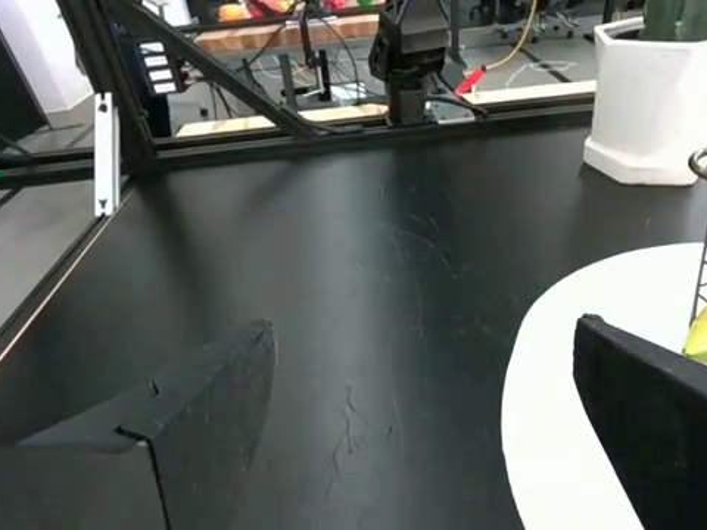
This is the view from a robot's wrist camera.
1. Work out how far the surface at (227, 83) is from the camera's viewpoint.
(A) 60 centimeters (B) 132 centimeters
A
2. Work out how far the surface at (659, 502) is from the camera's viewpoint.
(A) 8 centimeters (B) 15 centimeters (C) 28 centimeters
A
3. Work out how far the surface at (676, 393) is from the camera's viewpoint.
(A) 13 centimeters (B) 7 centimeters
B
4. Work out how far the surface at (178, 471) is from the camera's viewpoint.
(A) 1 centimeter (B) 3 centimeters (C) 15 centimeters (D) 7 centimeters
D
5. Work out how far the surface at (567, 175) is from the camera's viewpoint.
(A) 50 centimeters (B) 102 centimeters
A
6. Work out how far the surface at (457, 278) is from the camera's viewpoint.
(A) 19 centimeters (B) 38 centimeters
B
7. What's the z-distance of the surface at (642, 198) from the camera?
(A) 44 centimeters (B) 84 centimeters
A
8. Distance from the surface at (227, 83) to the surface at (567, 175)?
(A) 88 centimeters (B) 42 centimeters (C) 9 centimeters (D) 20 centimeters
B
